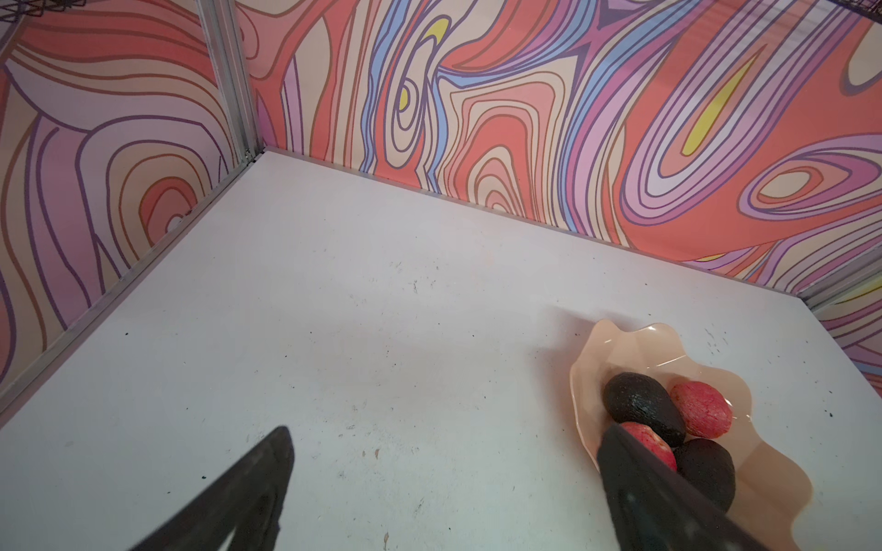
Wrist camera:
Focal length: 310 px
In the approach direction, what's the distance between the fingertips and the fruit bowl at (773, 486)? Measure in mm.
126

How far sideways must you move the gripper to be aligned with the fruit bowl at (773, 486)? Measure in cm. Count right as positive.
35

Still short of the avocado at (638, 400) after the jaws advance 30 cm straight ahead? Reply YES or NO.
NO

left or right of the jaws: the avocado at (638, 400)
right

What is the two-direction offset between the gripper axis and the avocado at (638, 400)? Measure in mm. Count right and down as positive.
[219, 185]

